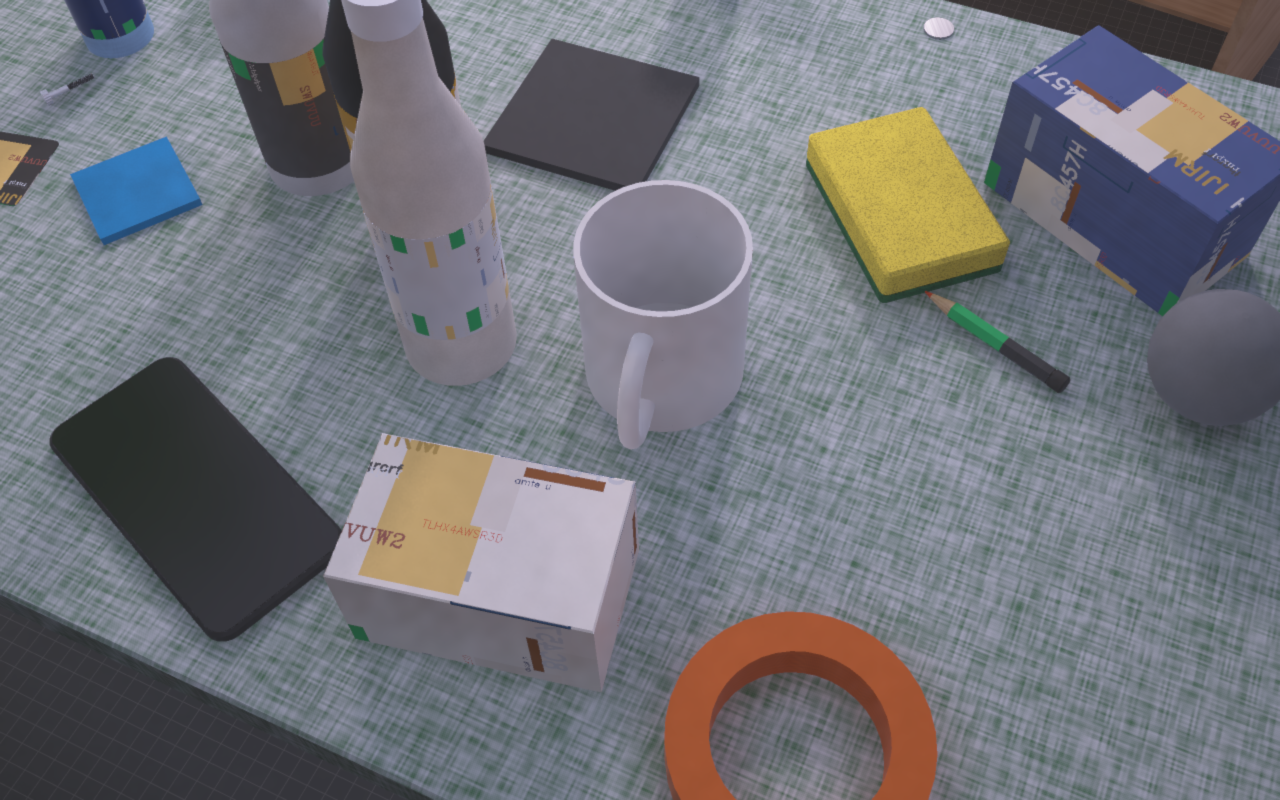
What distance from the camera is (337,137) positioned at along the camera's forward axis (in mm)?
720

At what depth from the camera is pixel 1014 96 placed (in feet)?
2.230

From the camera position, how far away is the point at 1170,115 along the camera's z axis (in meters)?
0.657

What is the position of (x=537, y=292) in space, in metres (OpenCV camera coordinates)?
(-0.056, -0.059, 0.701)

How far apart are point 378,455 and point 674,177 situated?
0.897 ft

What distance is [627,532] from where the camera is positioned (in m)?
0.561

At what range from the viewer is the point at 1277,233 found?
712 mm

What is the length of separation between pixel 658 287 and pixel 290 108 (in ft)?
0.725

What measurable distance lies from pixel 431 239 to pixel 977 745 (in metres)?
0.327

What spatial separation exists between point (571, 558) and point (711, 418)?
144 mm

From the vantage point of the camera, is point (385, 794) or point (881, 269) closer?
point (881, 269)

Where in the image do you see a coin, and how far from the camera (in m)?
[938,28], 0.811 m

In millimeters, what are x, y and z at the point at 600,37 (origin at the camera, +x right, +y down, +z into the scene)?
(-25, -231, 817)

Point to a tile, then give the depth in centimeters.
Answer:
[135,190], 74.4 centimeters

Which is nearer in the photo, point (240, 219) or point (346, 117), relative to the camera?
point (346, 117)

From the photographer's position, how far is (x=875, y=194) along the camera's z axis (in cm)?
70.3

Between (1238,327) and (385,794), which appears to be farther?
(385,794)

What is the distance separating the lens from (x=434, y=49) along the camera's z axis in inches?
23.63

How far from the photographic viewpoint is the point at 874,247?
68.1 centimetres
